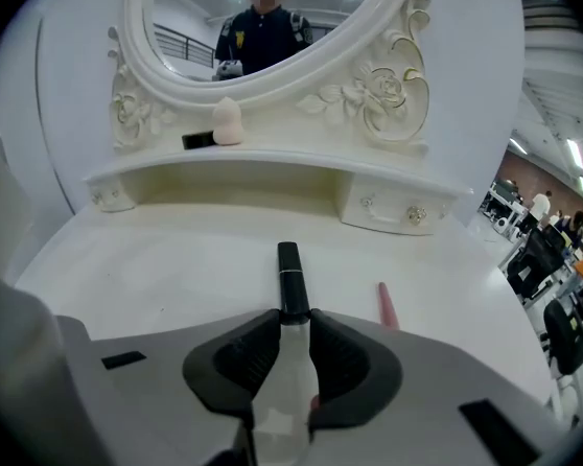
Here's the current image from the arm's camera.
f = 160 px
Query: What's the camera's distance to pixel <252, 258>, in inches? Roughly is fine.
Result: Somewhere near 7 in.
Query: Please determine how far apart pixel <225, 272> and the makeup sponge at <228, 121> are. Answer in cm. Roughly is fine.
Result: 18 cm or so.
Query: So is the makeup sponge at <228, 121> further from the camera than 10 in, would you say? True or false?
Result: False
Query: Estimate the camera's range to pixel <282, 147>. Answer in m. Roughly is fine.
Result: Around 0.17 m.
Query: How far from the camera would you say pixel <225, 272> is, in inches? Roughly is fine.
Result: The depth is 6 in.
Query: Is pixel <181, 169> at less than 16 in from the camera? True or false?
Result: True
